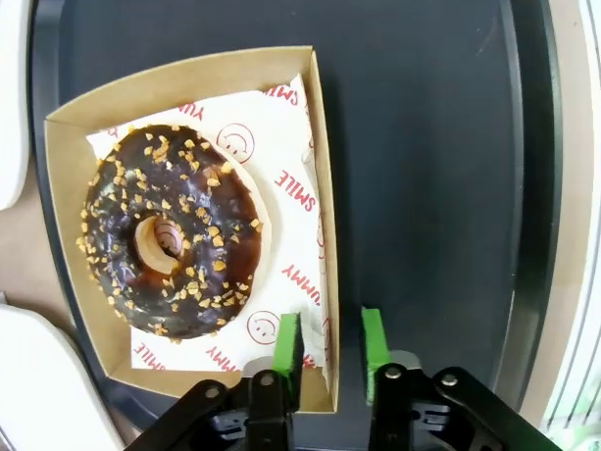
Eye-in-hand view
**Question:** Please tell me the depth of the surface at (438, 314) as seen from the camera. [inches] Roughly is fine. Just the number.
**Answer:** 6

**Question:** What's the camera depth reading for the surface at (460, 149) in inches? Roughly is fine. Just the number.
**Answer:** 6

**Question:** Can you tell how far the surface at (402, 12) is from the camera in inches? Roughly is fine. Just the number.
**Answer:** 5

**Question:** Is it the case that the surface at (191, 141) lies farther from the camera than the surface at (20, 223)?
**Answer:** no

**Question:** Checking: how far is the surface at (430, 152) from my camera right now in inches? Roughly is fine. Just the number.
**Answer:** 6

**Question:** What's the length of the vector from the surface at (191, 141) to the surface at (20, 223) in inches? Roughly is fine. Just the number.
**Answer:** 8

**Question:** Report the depth value at the surface at (161, 145). [inches] Roughly is fine. Just the number.
**Answer:** 5

